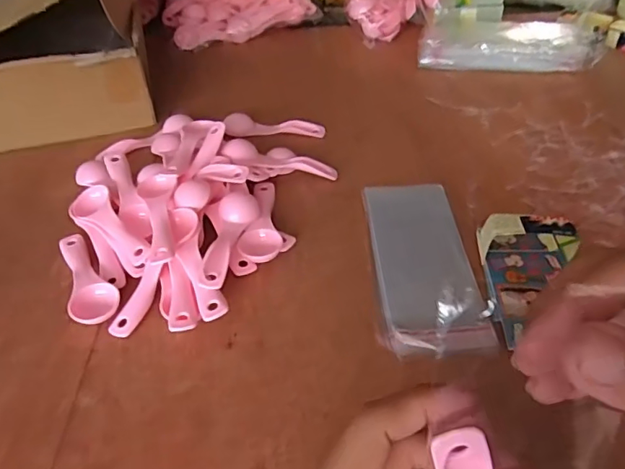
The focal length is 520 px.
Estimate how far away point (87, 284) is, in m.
0.418
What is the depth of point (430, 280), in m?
0.425
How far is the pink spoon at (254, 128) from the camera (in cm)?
58.3
